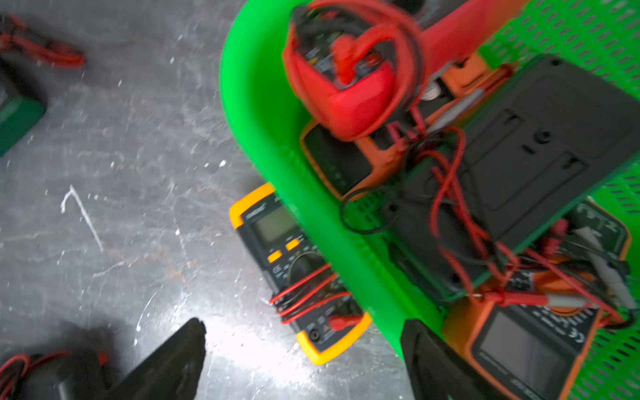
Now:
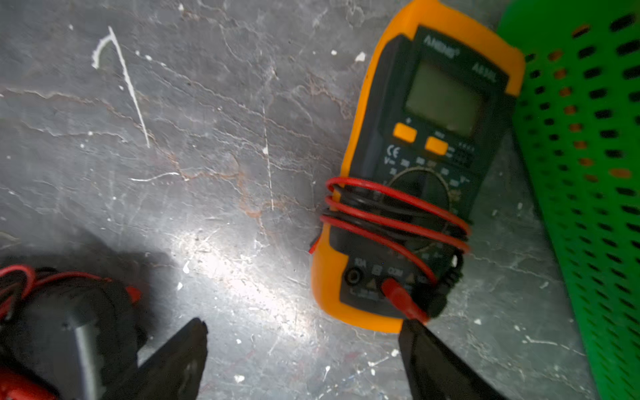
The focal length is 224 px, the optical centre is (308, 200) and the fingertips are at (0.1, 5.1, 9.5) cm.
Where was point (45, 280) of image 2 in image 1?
[37, 361]
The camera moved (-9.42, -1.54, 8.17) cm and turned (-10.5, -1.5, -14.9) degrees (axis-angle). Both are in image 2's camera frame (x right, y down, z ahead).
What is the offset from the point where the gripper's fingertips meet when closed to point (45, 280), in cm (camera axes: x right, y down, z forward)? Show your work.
Same point in image 1: (37, 361)
Lens distortion: small, but non-square pixels can throw off triangulation
Estimated depth ~ 13.2 cm
Right of the camera ~ -15.6 cm
Down from the camera ~ 4.4 cm
From the fingertips = (right, down, depth) - fingertips = (-15.6, 4.4, 13.2) - (0.1, 5.1, 9.5) = (-15.7, -0.7, 3.7) cm
Would closing now pinch that exact spot? no
